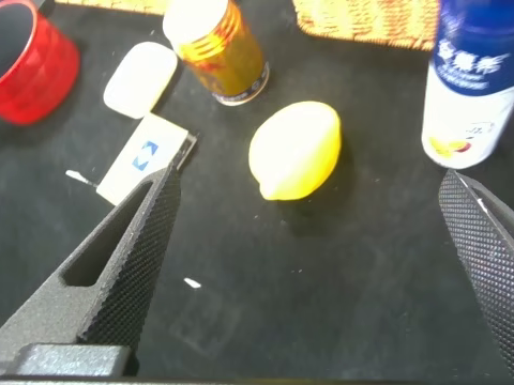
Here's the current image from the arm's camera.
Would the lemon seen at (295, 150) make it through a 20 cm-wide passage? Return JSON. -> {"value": true}
